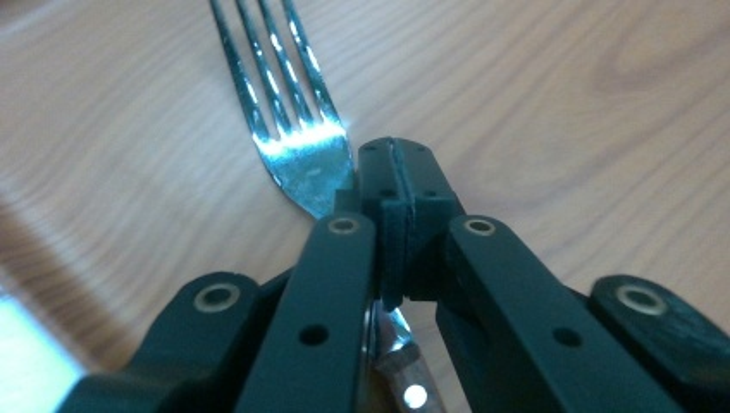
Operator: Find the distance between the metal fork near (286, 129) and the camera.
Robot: 10.4 cm
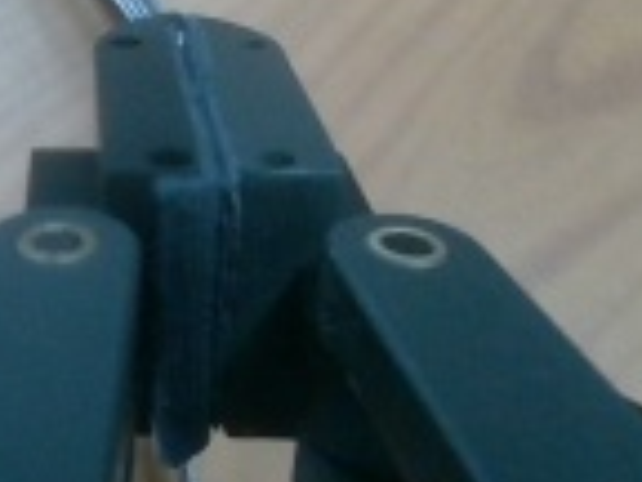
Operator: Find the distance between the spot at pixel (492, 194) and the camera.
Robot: 17.3 cm
